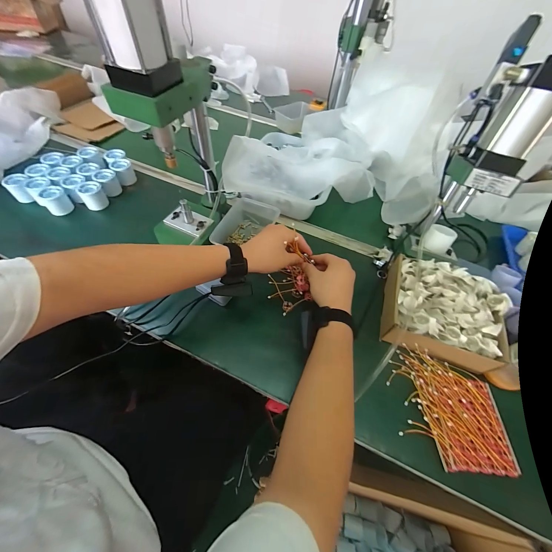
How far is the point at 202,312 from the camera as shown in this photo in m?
0.516

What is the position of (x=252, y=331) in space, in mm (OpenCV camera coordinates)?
(-47, 112, 505)

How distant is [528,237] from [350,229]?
1.516 ft

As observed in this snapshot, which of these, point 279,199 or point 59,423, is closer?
point 59,423

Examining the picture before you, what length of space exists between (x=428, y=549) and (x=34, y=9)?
3.065m

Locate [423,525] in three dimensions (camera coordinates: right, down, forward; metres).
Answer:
(0.446, 0.757, 0.761)

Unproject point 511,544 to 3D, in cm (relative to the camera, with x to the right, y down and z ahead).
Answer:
(52.8, 60.0, 56.3)

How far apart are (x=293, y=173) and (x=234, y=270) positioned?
1.316ft

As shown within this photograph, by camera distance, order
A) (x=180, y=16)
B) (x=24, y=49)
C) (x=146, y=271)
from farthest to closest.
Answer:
(x=24, y=49), (x=180, y=16), (x=146, y=271)

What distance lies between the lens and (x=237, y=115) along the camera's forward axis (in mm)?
1100

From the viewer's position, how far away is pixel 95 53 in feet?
5.337

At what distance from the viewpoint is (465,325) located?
0.454m

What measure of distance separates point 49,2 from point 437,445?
2.635m

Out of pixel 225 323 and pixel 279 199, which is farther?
pixel 279 199

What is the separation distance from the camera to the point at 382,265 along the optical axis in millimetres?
596

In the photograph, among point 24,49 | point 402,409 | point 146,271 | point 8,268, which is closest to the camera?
point 8,268

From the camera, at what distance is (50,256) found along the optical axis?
0.311 meters

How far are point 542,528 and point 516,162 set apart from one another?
1.824 feet

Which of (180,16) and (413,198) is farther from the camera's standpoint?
(180,16)

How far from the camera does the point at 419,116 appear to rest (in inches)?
26.97

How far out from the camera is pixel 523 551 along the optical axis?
550mm

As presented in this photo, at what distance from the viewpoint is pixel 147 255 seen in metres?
0.361

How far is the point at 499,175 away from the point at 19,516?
75.4cm
